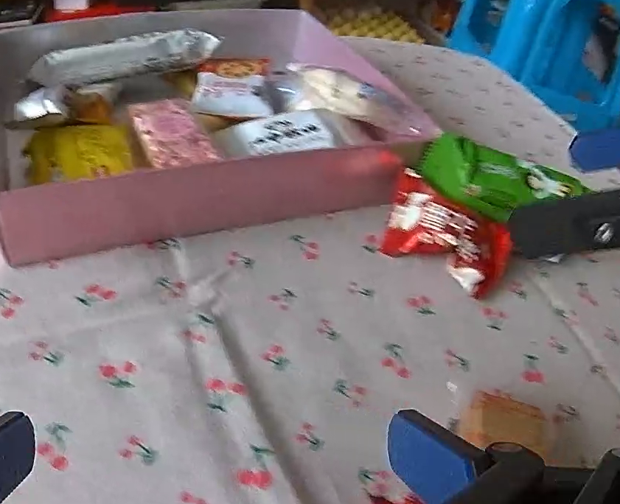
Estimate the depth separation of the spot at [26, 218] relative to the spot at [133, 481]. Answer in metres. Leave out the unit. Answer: 0.039
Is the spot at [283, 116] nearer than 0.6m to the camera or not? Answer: yes
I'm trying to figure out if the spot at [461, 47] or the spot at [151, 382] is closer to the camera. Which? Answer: spot at [151, 382]
